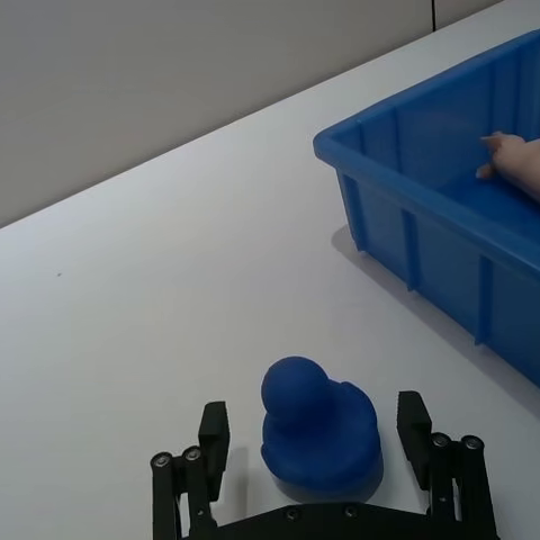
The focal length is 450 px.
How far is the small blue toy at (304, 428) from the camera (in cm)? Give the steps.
Real size ~ 4.0 cm
Edge pixels: (262, 428), (377, 428)
Size in the image = 377 - 262 = 115 px
Distance from the camera = focal length * real size / size in the image = 450 * 4.0 / 115 = 15.7 cm
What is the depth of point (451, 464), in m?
0.14
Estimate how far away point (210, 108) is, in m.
0.47
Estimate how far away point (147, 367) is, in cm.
23.0
